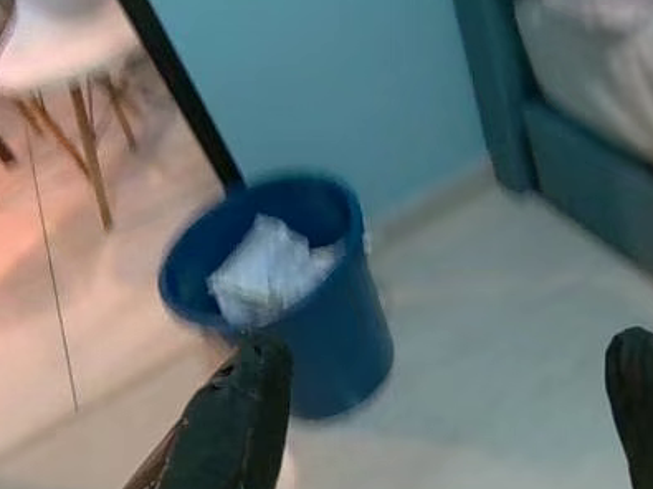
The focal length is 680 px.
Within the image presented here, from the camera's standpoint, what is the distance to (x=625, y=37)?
0.754m

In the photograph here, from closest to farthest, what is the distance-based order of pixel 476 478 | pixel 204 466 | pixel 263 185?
pixel 204 466 < pixel 476 478 < pixel 263 185

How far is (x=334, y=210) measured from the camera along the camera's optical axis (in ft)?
3.178

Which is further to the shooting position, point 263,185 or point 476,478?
point 263,185

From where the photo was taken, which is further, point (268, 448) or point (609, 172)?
point (609, 172)

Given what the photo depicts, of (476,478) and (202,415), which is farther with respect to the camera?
(476,478)

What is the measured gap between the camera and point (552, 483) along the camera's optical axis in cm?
80.6

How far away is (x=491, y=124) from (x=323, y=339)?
1.683 feet

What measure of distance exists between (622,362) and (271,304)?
0.890 metres

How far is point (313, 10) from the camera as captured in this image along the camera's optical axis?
96.6cm

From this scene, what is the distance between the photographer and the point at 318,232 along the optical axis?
3.351ft

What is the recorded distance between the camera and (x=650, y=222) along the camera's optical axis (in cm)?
86.7

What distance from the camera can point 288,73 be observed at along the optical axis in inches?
39.36

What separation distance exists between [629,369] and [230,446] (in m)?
0.059

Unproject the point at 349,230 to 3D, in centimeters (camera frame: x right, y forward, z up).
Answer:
(3.1, 86.7, 1.7)

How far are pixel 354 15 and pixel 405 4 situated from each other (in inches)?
3.25

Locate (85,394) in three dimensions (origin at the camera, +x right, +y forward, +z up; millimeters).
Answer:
(-418, 1189, -262)

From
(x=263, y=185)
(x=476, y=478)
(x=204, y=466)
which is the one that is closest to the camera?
(x=204, y=466)

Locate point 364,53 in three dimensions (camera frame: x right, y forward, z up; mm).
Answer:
(59, 1026, 284)

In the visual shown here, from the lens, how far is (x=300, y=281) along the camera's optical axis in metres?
0.999

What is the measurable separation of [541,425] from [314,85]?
0.586 meters

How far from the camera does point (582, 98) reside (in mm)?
866

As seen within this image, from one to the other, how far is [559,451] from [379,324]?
29.9 centimetres
